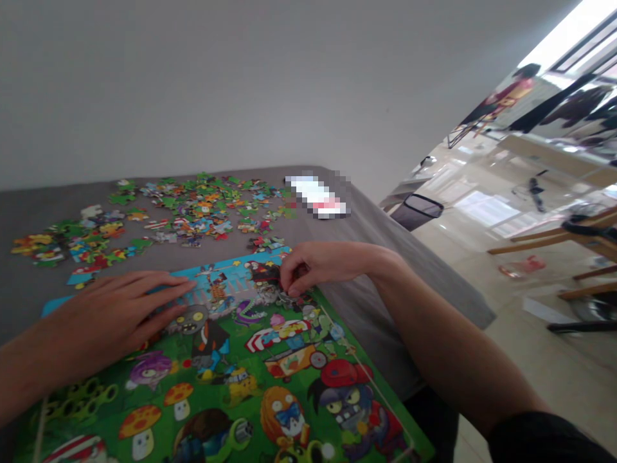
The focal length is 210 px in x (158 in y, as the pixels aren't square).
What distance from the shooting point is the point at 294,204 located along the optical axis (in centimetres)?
44.2

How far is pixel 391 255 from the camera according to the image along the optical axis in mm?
226

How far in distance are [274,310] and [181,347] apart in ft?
0.35

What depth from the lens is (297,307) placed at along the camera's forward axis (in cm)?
25.9

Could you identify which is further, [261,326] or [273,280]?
[273,280]

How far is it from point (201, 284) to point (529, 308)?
65.56 inches

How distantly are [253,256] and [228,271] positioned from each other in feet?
0.15

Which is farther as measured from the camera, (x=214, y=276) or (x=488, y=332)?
(x=488, y=332)

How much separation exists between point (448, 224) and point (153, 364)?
4984 millimetres

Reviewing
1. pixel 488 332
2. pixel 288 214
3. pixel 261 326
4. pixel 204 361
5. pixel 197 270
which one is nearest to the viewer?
pixel 204 361

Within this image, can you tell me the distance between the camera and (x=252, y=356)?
0.21 metres

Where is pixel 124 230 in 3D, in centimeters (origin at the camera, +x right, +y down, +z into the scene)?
(-26.0, -0.2, 25.3)

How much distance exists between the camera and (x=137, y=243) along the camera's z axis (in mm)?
249

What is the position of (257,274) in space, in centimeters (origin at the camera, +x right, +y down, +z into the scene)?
(-7.2, 8.0, 27.8)

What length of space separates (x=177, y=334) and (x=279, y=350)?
4.40 inches

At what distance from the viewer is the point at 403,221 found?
137.0 cm

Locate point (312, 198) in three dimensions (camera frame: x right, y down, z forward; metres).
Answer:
(0.006, -0.092, 0.435)

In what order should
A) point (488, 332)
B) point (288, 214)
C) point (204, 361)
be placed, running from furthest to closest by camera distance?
point (488, 332), point (288, 214), point (204, 361)

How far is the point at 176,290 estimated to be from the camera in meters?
0.20

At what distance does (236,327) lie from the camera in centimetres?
22.1

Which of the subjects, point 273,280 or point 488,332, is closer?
point 273,280

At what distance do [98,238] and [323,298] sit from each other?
317 mm

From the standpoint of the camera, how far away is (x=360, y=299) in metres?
0.30
